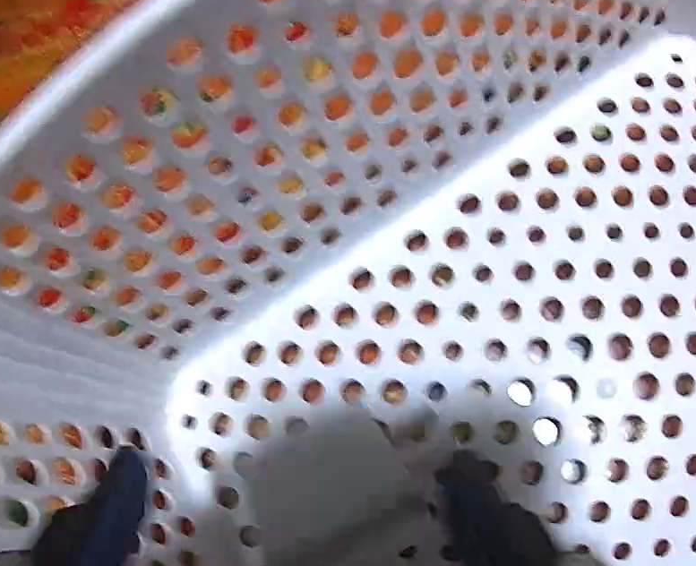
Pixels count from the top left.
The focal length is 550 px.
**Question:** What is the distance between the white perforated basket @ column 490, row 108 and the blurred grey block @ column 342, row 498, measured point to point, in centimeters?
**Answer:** 13.7 centimeters

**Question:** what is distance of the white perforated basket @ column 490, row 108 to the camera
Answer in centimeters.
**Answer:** 17.4 centimeters

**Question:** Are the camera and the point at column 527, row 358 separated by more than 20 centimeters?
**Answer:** No

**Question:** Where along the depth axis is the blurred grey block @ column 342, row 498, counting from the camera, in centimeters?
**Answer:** 16.9 centimeters

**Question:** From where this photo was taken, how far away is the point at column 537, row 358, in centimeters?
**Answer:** 16.9 centimeters

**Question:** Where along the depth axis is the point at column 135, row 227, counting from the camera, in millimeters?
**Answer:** 134 millimeters

